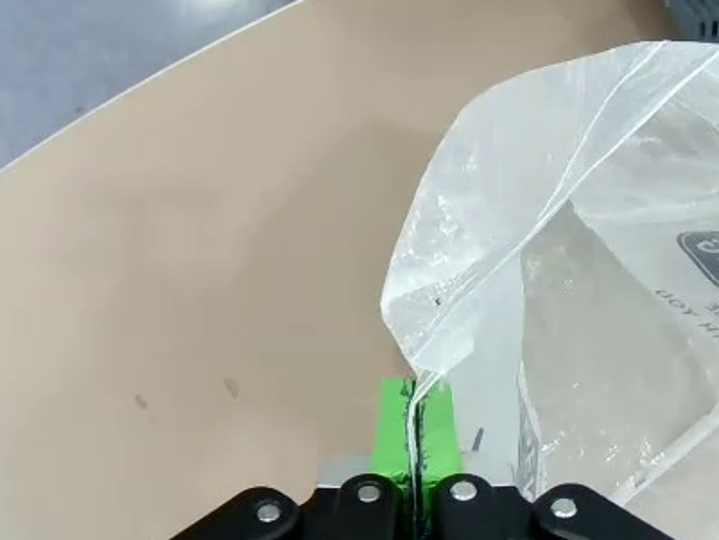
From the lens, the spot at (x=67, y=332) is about 387 mm away.
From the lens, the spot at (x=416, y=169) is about 401 mm away.
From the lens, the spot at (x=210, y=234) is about 393 mm away.
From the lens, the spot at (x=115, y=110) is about 383 mm away.
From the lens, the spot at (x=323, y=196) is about 397 mm away.
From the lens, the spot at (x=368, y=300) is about 403 mm away.
